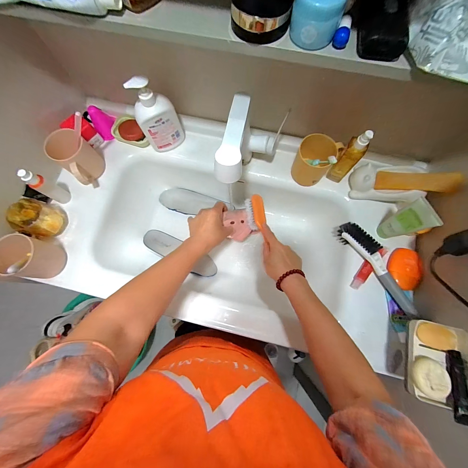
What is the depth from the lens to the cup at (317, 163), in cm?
54.6
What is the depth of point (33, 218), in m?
0.53
